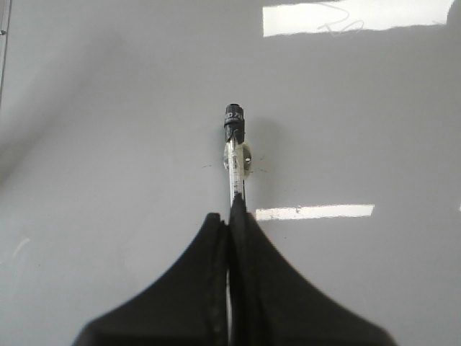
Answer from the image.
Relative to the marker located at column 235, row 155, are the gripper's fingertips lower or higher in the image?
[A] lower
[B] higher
[A]

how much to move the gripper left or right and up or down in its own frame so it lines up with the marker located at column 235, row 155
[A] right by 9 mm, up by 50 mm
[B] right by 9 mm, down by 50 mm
[B]

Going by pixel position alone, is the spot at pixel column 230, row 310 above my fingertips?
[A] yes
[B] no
[B]

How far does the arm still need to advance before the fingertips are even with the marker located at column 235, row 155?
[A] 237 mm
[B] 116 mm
[A]

